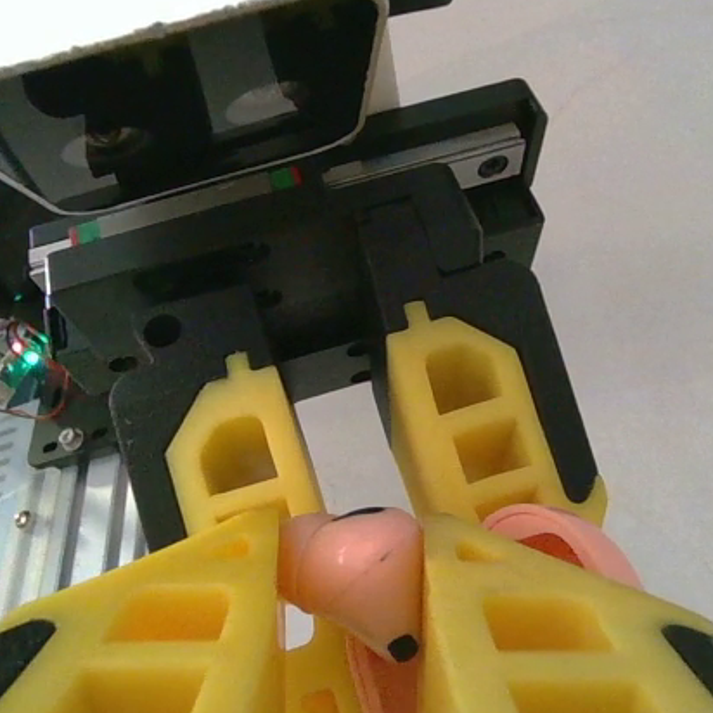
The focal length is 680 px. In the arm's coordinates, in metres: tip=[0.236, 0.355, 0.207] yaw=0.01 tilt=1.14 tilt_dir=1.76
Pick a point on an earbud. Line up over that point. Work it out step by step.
Earbud: at (352, 566)
Spot straight below the gripper: (356, 549)
Gap right in the image ≈ 0.005 m
Gap up in the image ≈ -0.006 m
Image right, in the arm's axes = (cos(yaw), sin(yaw)) = (cos(0.01), sin(0.01)) = (1.000, 0.010)
Image up, in the arm's axes = (-sin(yaw), cos(yaw)) = (-0.010, 1.000)
Move = gap right · image right + gap up · image up = 0.005 · (1.000, 0.010) + (-0.006) · (-0.010, 1.000) = (0.005, -0.006) m
Target = tip + move = (0.236, 0.355) + (0.005, -0.006) = (0.241, 0.349) m
Length of the move = √(0.005² + (-0.006)²) = 0.008 m
Lined up before the move (within 0.02 m)? 0.008 < 0.02, so yes
